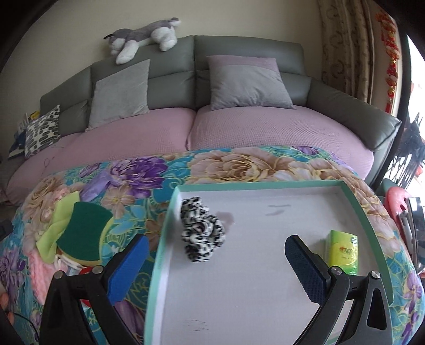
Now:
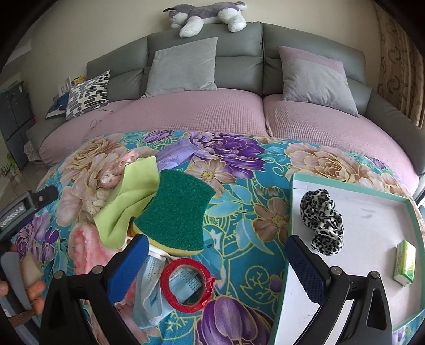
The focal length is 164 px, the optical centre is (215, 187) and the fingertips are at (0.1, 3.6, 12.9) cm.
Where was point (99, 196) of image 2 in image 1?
[44, 228]
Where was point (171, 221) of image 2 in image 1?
[77, 240]
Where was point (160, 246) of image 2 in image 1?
[74, 259]
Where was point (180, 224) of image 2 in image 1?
[83, 242]
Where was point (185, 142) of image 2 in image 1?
[103, 173]
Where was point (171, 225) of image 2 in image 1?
[77, 243]
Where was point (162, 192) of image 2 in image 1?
[73, 219]
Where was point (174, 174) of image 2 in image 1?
[81, 205]
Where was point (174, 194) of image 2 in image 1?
[80, 220]
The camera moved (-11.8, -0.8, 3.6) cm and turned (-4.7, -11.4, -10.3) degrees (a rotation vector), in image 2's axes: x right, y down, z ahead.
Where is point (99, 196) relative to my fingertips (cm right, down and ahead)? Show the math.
Match in image 1: (44, 228)
Lens distortion: too large to triangulate
Depth by eye ≈ 19.4 cm
Right of the camera ≈ -16.9 cm
Down from the camera ≈ 1.3 cm
From the fingertips = (right, down, depth) - fingertips = (-16.9, 1.3, 19.4) - (0.1, 3.6, 12.9) = (-17.0, -2.3, 6.5) cm
Would the fingertips close on that exact spot? no
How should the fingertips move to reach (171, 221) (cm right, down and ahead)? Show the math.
Match in image 1: (77, 240)
Lens distortion: too large to triangulate
Depth by eye ≈ 15.9 cm
Right of the camera ≈ -4.4 cm
Down from the camera ≈ 3.4 cm
From the fingertips = (right, down, depth) - fingertips = (-4.4, 3.4, 15.9) - (0.1, 3.6, 12.9) = (-4.5, -0.2, 3.0) cm
Would the fingertips close on that exact spot? no
